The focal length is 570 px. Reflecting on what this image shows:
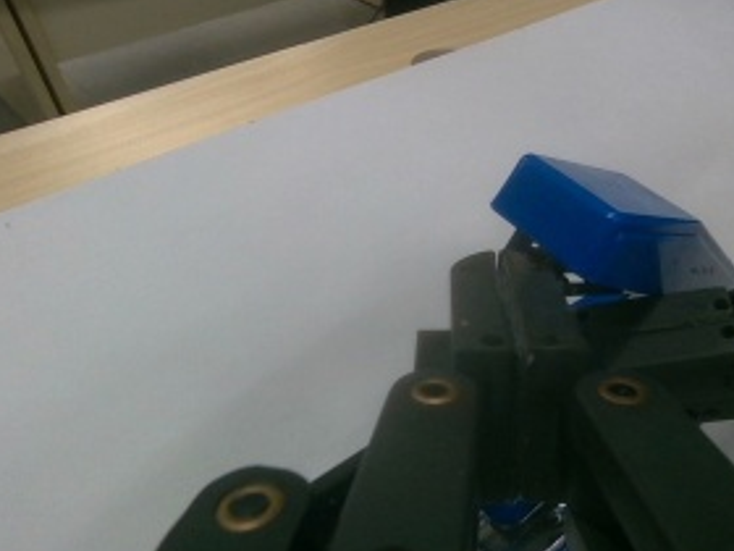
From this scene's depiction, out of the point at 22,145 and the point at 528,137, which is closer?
the point at 528,137

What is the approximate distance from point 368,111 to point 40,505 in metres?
0.214

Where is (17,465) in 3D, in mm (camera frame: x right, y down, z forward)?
(-95, 52, 170)

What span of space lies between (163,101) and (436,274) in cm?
22.1

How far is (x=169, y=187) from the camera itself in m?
0.254

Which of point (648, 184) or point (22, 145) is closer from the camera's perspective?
point (648, 184)

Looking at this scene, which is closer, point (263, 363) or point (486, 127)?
point (263, 363)

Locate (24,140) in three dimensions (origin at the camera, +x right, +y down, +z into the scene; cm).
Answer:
(-17.8, -7.1, 32.2)

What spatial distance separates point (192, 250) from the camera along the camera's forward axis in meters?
0.227

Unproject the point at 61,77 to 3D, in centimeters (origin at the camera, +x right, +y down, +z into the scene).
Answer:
(-63.0, -41.4, 126.4)

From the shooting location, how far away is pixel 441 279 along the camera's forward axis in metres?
0.212

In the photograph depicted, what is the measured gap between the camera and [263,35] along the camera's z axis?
1436mm

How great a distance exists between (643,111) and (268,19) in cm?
137.2

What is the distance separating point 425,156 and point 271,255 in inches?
3.56

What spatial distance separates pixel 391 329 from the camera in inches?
7.71

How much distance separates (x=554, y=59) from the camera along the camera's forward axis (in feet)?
1.089

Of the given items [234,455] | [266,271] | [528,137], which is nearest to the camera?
[234,455]

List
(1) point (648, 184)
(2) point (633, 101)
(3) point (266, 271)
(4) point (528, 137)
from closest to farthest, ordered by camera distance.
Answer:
(3) point (266, 271) < (1) point (648, 184) < (4) point (528, 137) < (2) point (633, 101)

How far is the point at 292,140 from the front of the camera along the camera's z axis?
0.276 meters

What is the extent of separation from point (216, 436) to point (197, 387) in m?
0.019

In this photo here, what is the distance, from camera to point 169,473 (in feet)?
0.543

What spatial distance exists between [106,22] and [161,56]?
127 millimetres

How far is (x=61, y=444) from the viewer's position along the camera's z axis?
17.3 centimetres
